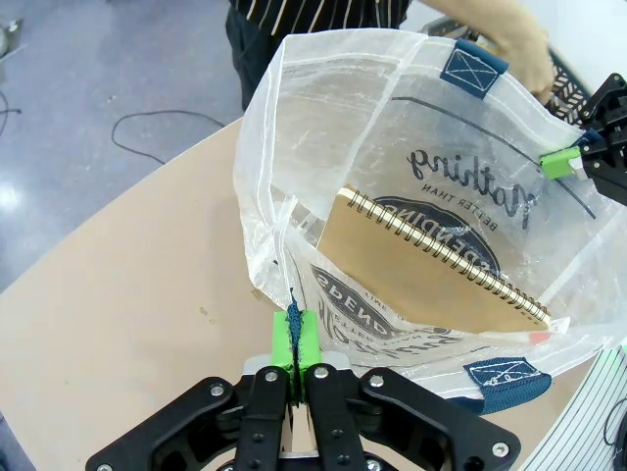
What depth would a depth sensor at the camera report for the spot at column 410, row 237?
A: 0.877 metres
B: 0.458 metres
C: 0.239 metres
C

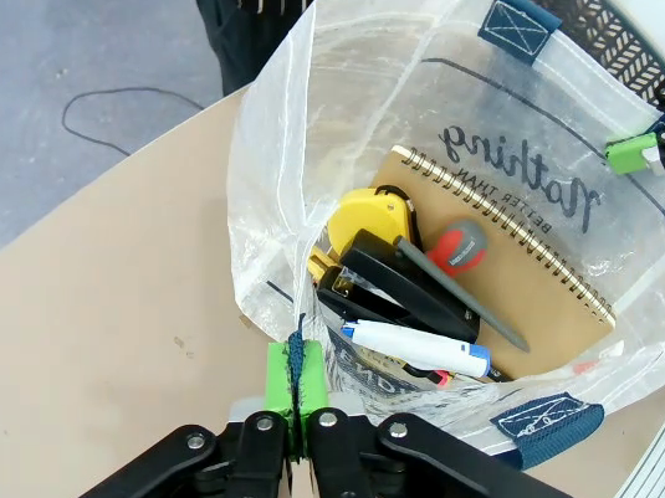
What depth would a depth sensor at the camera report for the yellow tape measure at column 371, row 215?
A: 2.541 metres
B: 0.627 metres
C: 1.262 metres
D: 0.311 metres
D

